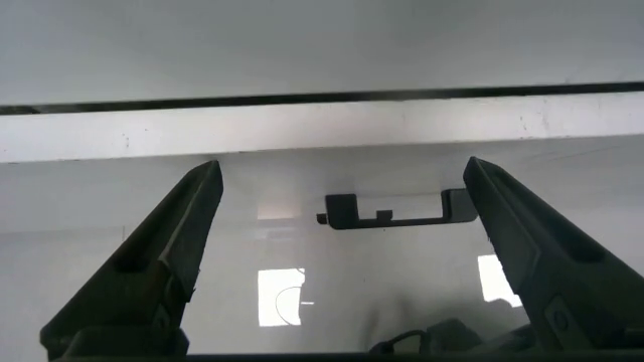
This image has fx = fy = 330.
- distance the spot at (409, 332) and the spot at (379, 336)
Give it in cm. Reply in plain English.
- Just about 2.5 cm.
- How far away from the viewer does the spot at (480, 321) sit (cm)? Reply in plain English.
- Depth: 32.0 cm.
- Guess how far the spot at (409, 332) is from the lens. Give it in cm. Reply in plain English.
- Maybe 28.0 cm.
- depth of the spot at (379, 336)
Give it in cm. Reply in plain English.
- Its depth is about 28.0 cm.
